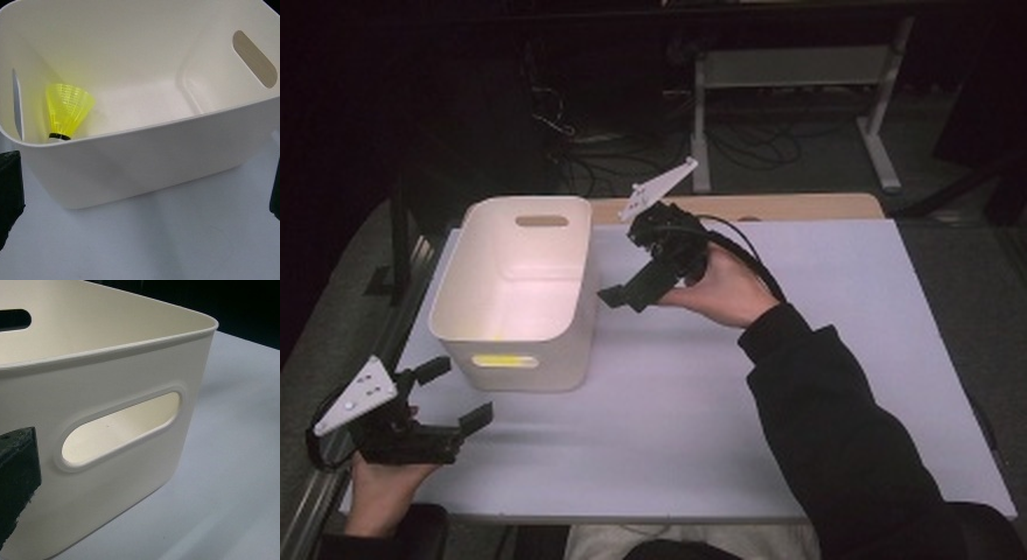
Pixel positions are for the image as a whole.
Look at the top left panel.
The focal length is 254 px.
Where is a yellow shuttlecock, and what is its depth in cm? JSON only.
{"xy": [67, 110], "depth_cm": 30.7}
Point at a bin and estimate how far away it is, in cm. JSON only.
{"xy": [200, 134], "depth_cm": 19.1}
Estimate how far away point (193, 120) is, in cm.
16.8
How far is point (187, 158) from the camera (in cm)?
22.6
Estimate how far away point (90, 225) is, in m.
0.27
